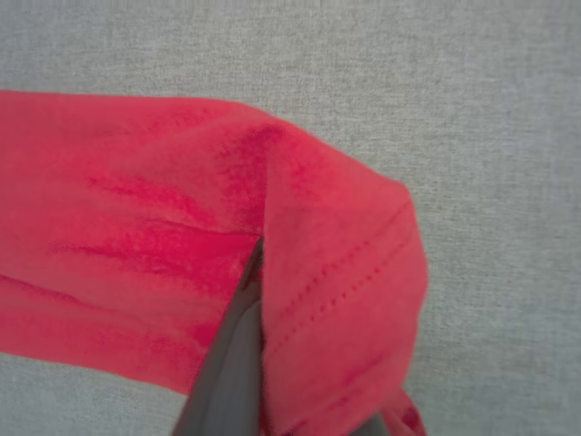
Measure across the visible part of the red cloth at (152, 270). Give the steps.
Real span ≈ 13.2 cm
Edges: (147, 380), (160, 98)
Span in the image = √((160 - 147)² + (380 - 98)²) = 282 px
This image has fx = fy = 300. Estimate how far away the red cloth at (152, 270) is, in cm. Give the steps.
Distance = focal length · real span / span in the image = 300 · 13.2 / 282 = 14.0 cm
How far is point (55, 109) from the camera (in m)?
0.142
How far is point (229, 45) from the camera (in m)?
0.134
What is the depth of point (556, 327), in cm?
11.2
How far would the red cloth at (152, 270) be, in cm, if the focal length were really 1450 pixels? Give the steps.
Distance = focal length · real span / span in the image = 1450 · 13.2 / 282 = 67.9 cm
